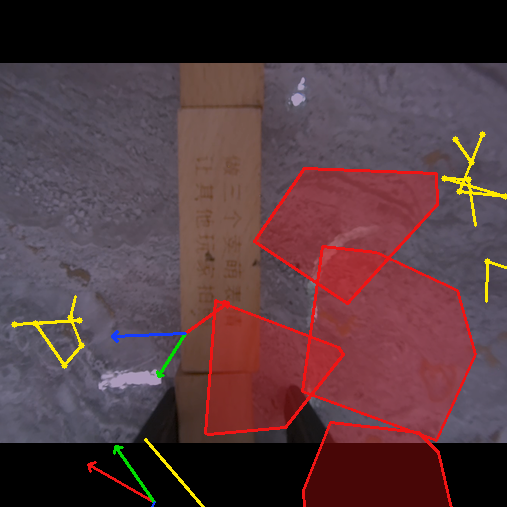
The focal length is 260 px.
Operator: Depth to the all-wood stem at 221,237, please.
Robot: 7.8 cm
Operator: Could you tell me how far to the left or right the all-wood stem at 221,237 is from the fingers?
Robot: left 0.3 cm
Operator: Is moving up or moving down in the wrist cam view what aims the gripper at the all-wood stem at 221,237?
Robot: up
